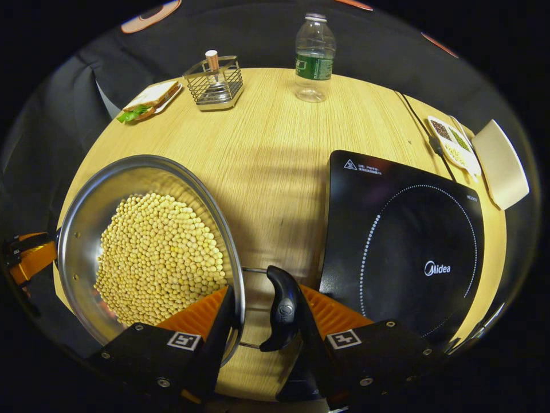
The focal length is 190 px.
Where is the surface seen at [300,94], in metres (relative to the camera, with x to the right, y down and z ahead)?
(0.052, -0.235, 0.281)

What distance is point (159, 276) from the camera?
15.6cm

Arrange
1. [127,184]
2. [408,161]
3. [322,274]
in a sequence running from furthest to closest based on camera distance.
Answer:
[408,161] → [127,184] → [322,274]

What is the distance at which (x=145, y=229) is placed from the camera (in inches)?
6.85

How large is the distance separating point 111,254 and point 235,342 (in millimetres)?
201

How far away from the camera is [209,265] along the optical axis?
0.525 feet

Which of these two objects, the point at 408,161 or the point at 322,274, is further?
the point at 408,161

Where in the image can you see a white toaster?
[502, 164]

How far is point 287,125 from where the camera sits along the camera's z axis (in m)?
0.259

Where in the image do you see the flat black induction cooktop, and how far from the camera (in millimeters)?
(403, 241), 137 millimeters

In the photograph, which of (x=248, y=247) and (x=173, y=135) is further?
(x=173, y=135)

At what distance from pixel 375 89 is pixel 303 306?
545 mm

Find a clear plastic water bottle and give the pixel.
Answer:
(314, 58)

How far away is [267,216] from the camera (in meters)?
0.204

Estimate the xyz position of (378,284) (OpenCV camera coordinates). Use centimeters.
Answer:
(8.9, 7.2, 12.3)

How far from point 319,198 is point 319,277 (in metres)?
0.110

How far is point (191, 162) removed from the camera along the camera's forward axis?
0.775ft

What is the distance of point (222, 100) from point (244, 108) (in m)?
0.044

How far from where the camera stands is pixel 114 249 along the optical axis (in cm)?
16.1

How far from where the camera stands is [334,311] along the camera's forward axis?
3.75 inches
